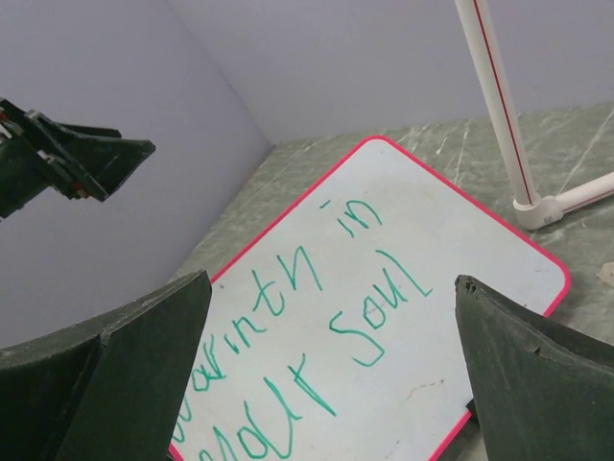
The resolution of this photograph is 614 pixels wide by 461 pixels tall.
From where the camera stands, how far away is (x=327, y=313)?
0.452 meters

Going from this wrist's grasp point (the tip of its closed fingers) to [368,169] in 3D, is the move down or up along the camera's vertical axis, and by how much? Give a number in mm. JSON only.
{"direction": "up", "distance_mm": 94}

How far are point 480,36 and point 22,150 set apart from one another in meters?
0.442

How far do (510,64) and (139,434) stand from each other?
0.729 meters

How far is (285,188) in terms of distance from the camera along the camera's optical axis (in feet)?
3.088

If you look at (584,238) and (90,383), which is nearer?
(90,383)

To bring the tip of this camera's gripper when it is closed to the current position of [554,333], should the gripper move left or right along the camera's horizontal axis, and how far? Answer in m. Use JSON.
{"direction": "right", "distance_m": 0.046}

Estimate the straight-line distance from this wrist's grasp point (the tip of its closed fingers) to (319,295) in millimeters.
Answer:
317

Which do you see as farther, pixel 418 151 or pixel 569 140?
pixel 418 151

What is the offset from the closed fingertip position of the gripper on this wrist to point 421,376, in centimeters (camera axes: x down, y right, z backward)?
(12.9, 10.7, -25.9)

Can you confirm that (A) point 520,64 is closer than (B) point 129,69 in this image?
Yes

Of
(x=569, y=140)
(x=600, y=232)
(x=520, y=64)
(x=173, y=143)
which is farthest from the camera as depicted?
(x=173, y=143)

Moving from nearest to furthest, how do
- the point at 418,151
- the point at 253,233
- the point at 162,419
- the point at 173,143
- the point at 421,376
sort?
the point at 162,419 → the point at 421,376 → the point at 418,151 → the point at 253,233 → the point at 173,143

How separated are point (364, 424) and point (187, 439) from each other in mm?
176

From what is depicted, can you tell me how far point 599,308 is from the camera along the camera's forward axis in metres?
0.414

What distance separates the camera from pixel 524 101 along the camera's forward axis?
678 mm

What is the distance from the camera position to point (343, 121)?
0.947m

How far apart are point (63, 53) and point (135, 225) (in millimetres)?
345

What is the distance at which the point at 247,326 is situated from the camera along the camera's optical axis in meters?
0.461

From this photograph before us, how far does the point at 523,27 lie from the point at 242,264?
0.538 m

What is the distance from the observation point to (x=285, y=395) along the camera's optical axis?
425 millimetres

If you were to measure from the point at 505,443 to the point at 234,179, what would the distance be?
40.59 inches

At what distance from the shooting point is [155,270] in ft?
3.109

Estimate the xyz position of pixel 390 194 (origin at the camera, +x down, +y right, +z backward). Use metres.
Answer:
(-0.044, 0.102, -0.498)

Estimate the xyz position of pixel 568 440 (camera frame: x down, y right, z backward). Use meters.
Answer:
(0.037, 0.046, -0.069)

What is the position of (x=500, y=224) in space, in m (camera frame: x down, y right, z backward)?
(-0.007, 0.222, -0.459)

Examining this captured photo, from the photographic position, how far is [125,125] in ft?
2.907
